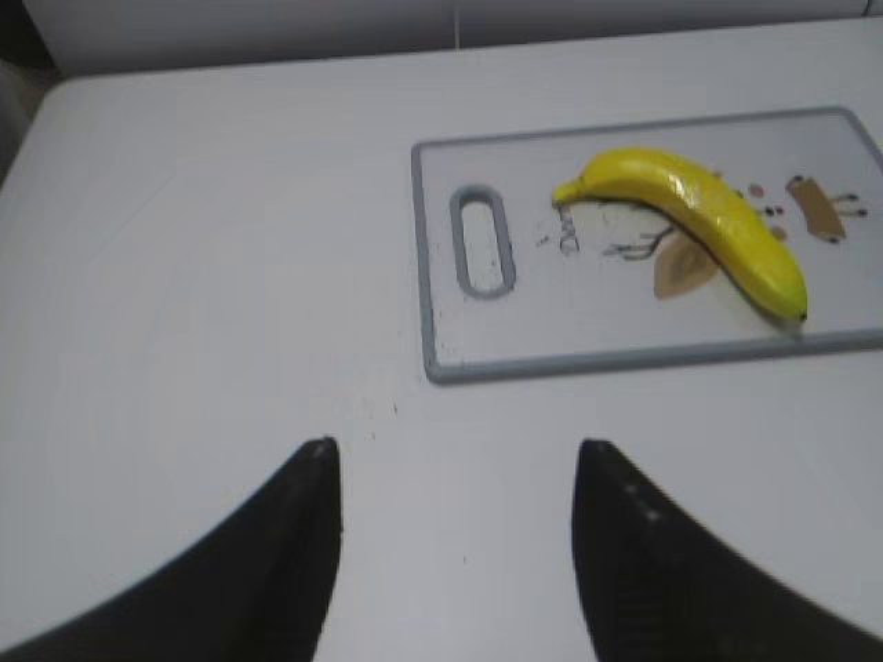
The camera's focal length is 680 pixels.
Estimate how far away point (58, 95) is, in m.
0.671
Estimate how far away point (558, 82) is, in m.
0.611
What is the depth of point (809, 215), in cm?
48.6
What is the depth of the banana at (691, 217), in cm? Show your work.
True span ≈ 16.2 cm
Edges: (588, 165), (802, 273)
Span in pixels = √((802 - 588)² + (273 - 165)²) = 240 px
Distance = focal length · true span / span in pixels = 680 · 16.2 / 240 = 45.9 cm
